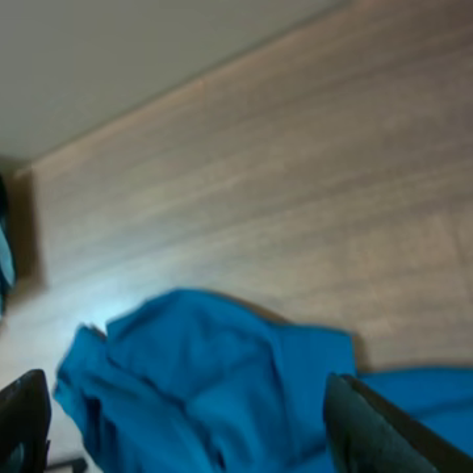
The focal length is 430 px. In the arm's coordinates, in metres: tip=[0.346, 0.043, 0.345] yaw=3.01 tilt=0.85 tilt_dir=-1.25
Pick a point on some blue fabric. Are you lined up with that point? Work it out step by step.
Blue fabric: at (189, 393)
Where the gripper would land if it went straight down: (366, 378)
Offset right in the image ≈ -0.185 m
Offset up in the image ≈ -0.017 m
Image right, in the arm's axes = (cos(yaw), sin(yaw)) = (cos(3.01), sin(3.01)) = (-0.991, 0.131)
Image up, in the arm's axes = (-sin(yaw), cos(yaw)) = (-0.131, -0.991)
Move = offset right × image right + offset up × image up = -0.185 × (-0.991, 0.131) + (-0.017) × (-0.131, -0.991) = (0.186, -0.007) m
Goal = tip + move = (0.346, 0.043) + (0.186, -0.007) = (0.532, 0.036) m
Distance to move = √(0.186² + (-0.007)²) = 0.186 m
Lined up (within 0.02 m)? 0.186 ≥ 0.02, so no
